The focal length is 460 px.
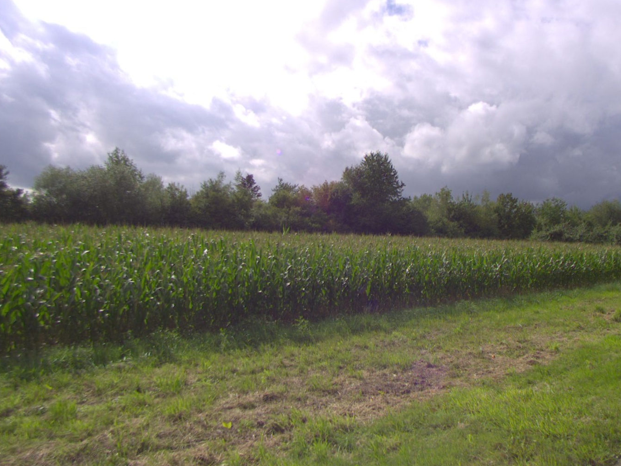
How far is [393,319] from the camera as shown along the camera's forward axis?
9.80 m

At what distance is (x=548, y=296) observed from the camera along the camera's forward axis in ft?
45.3

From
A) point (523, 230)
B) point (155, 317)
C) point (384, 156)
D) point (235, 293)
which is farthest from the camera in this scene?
point (523, 230)

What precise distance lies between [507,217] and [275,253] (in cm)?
7077

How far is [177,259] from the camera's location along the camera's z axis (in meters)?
8.79

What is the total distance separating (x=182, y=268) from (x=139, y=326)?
50.4 inches

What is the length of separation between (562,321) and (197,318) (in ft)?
26.3

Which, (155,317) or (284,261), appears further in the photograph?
(284,261)

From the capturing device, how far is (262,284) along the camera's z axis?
10.2 metres

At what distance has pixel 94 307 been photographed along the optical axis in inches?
296

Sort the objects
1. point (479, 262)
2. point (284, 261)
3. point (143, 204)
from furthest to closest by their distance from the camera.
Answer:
point (143, 204) → point (479, 262) → point (284, 261)

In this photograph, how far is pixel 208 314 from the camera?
8.72 m

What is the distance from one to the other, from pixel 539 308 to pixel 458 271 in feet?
8.23

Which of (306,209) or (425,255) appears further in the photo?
(306,209)

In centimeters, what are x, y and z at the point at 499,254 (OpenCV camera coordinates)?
(615, 67, 1461)

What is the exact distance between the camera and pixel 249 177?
73538 millimetres

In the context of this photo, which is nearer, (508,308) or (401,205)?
(508,308)

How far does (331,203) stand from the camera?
65.7 meters

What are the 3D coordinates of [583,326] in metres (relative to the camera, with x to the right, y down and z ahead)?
(5.84, 1.93, 9.47)

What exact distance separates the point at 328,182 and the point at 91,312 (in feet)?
207

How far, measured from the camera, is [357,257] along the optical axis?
461 inches

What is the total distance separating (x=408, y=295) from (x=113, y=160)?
5440cm

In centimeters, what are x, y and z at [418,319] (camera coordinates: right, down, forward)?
(237, 182, 984)
